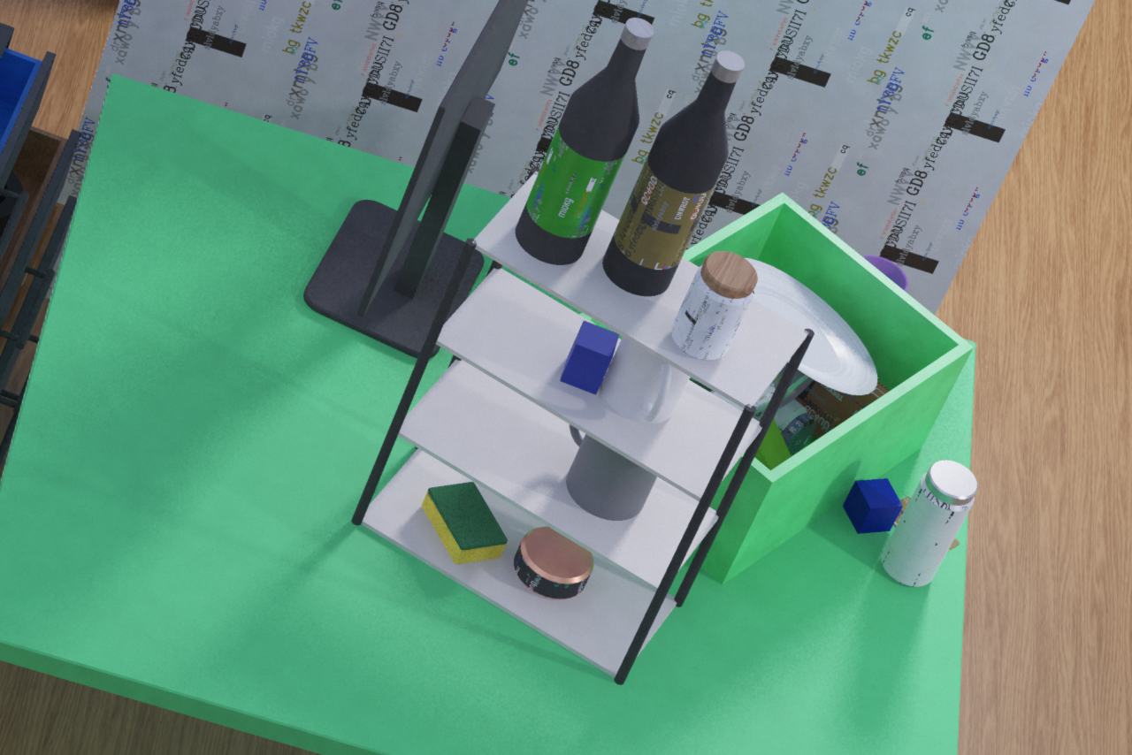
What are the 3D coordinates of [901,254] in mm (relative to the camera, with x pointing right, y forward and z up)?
(429, 6033, 158)

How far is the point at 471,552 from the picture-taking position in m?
5.193

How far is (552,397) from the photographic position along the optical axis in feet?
16.436

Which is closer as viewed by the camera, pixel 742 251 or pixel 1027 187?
pixel 742 251

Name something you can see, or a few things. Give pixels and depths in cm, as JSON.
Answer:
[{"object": "bottle", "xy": [673, 187], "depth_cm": 484.7}, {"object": "sponge", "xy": [464, 522], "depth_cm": 520.7}]

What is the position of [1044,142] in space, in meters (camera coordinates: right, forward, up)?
(0.725, 7.153, 0.356)

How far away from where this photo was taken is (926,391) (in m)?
5.450

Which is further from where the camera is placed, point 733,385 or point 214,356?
point 214,356

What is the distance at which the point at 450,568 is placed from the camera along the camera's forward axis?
5.192m

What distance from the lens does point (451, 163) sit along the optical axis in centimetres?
534.6

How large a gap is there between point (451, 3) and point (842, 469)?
0.855 m

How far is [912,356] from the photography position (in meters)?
5.532

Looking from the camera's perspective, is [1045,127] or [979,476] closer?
[979,476]

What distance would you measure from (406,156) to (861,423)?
3.032ft

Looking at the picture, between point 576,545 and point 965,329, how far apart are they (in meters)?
1.665

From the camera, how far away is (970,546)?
6446 mm

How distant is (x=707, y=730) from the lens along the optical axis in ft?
16.885

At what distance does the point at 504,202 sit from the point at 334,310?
0.342 meters
